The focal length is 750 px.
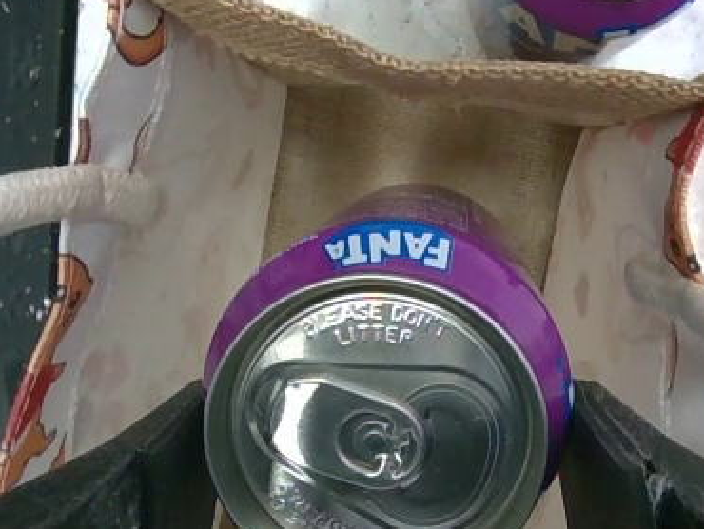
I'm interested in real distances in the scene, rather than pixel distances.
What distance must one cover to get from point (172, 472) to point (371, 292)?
0.040 m

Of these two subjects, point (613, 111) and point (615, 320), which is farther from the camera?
point (615, 320)

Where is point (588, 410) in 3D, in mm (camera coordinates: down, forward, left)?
(24, 119, -39)

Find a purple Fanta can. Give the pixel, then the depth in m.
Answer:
[381, 411], 0.115 m

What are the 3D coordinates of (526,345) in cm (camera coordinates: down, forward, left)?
(1.3, 11.5, -2.7)

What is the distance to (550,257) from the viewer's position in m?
0.290

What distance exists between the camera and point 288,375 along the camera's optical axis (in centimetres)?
11.8

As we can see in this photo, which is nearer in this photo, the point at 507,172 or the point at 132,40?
the point at 132,40

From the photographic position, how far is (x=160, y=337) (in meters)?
0.227

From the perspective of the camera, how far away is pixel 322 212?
11.88 inches

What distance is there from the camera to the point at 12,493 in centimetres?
9.3

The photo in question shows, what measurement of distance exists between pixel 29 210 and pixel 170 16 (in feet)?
0.199

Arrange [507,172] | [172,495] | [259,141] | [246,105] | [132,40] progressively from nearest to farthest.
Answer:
[172,495], [132,40], [246,105], [259,141], [507,172]

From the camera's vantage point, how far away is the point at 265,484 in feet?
0.400

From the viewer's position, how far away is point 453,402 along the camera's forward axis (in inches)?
4.53

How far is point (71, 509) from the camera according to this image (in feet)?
0.282

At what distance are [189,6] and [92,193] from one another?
4.2 cm

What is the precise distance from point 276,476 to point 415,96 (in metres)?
0.091

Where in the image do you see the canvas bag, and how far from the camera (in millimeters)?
(387,71), 149 millimeters
